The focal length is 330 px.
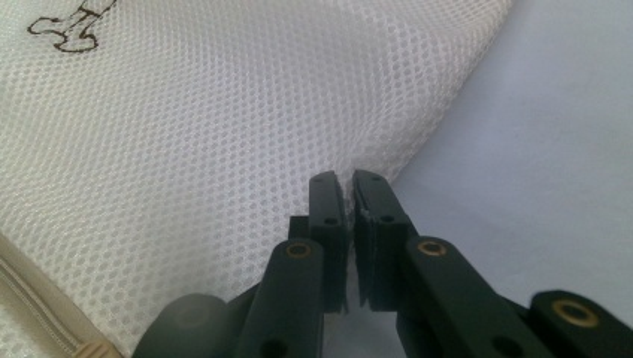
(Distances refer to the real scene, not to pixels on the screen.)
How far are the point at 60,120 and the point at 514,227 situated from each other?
0.697ft

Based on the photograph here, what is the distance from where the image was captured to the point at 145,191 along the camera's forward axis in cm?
12.5

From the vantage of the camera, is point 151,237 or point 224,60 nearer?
point 151,237

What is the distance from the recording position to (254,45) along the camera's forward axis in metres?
0.167

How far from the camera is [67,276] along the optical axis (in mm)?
102

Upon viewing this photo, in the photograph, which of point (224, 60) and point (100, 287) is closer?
point (100, 287)

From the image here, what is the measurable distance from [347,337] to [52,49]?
0.725 feet

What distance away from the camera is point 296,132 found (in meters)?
0.136

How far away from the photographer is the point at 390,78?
132 millimetres

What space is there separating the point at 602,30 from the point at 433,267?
0.578ft

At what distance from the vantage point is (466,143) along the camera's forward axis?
14.0 centimetres

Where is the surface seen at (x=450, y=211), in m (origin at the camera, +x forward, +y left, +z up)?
(0.128, -0.053, -0.013)

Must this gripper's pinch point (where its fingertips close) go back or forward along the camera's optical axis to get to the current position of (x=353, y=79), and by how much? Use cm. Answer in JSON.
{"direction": "forward", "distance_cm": 3.0}

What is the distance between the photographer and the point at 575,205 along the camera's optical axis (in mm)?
123

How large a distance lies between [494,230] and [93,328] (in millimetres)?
139

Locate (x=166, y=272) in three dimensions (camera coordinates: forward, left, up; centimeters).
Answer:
(10.1, 4.7, -2.9)

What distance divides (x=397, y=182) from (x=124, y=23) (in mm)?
191

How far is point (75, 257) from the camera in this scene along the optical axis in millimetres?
107

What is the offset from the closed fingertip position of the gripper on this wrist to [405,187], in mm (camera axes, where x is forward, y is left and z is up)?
(9, -25, 3)

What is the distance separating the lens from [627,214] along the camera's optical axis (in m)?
0.118

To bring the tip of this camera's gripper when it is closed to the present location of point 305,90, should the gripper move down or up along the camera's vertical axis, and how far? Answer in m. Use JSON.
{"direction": "up", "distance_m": 0.047}

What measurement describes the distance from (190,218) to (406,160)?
81mm

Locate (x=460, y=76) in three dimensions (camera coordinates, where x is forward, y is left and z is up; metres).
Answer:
(0.133, -0.059, 0.042)

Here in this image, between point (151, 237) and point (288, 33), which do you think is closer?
point (151, 237)

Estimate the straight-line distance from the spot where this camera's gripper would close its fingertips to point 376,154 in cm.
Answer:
1.9
